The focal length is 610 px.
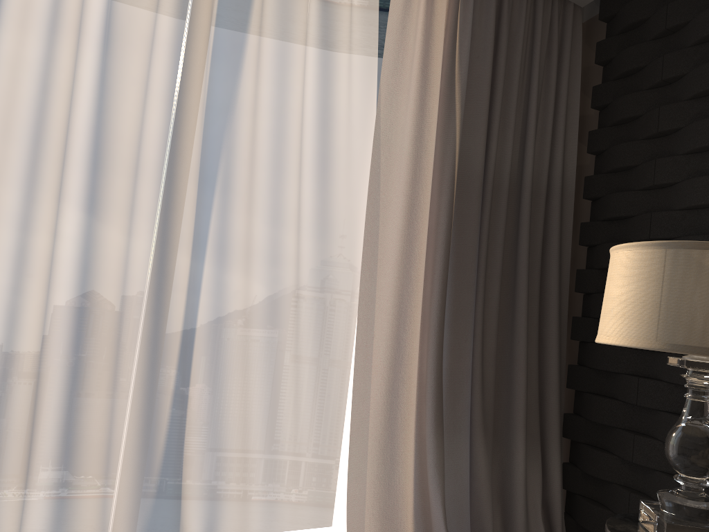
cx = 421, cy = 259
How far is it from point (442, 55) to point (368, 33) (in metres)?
0.34

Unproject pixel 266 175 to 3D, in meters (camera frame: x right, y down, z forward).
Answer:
(-0.51, -0.28, 2.01)

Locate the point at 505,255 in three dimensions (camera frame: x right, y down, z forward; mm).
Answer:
(353, -17, 2550)

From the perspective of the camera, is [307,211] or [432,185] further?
[432,185]

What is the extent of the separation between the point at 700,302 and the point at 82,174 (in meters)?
1.65

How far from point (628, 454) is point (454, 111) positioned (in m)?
1.40

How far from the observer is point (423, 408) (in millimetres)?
2236

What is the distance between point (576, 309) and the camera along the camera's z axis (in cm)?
267

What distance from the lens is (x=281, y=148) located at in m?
2.01

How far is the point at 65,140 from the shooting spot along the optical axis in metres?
1.65

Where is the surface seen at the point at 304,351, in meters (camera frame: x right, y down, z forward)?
(-0.40, 0.31, 2.09)

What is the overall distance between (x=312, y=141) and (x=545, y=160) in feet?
3.39

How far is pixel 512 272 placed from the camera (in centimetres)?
252

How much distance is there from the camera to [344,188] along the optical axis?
213 centimetres

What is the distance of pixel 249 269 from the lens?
196 centimetres

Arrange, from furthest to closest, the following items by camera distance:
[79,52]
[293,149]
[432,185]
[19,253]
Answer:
[432,185]
[293,149]
[79,52]
[19,253]

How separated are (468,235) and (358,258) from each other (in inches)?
17.8

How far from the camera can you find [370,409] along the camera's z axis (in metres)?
2.16

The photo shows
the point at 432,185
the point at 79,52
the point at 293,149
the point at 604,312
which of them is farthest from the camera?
the point at 432,185

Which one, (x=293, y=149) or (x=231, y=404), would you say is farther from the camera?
(x=293, y=149)

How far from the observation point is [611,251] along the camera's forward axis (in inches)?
56.7

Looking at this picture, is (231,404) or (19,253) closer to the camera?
(19,253)

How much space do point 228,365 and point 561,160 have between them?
161 centimetres
